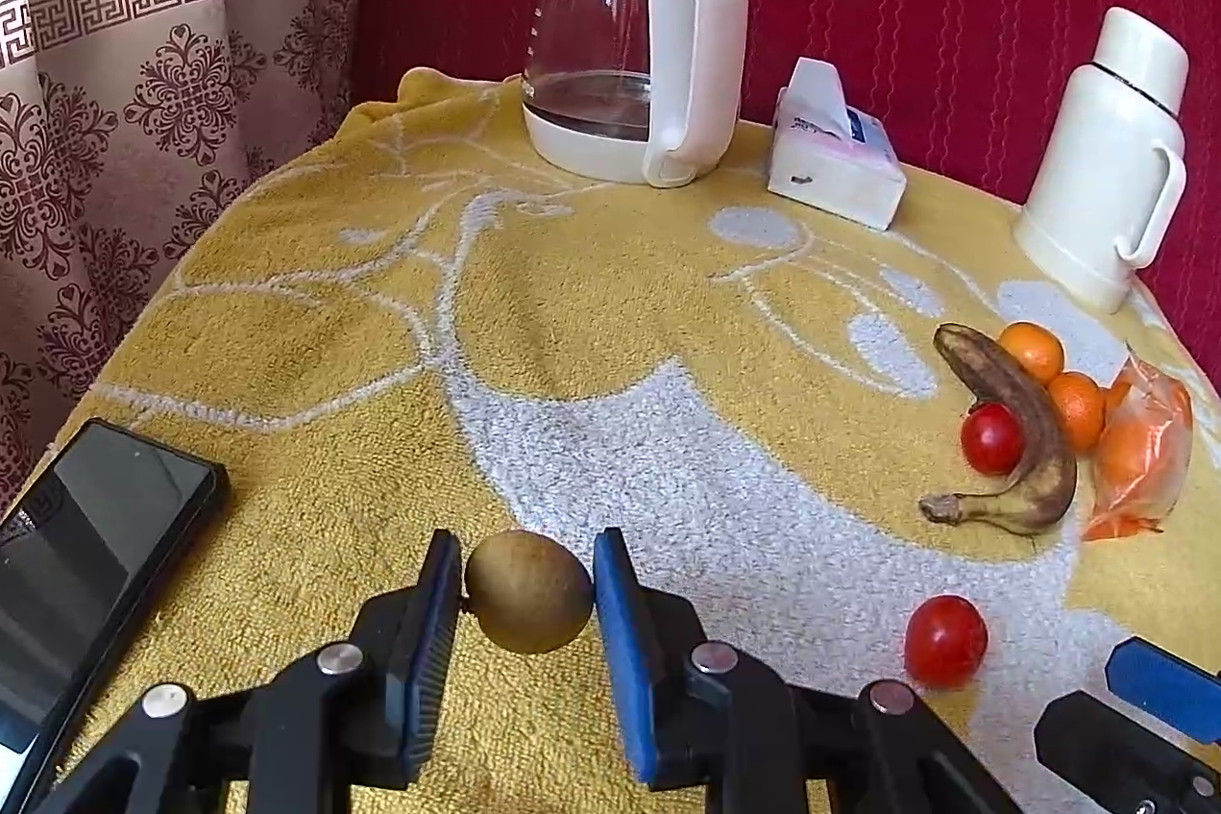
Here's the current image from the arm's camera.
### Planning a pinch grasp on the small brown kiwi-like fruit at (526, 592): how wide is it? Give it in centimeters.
2.8 cm

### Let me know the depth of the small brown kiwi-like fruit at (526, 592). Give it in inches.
4.5 in

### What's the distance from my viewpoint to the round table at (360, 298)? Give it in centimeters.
25.1 cm

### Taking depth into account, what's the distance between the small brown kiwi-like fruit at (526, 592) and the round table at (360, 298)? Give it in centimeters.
17.6 cm

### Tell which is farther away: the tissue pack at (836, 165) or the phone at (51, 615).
the tissue pack

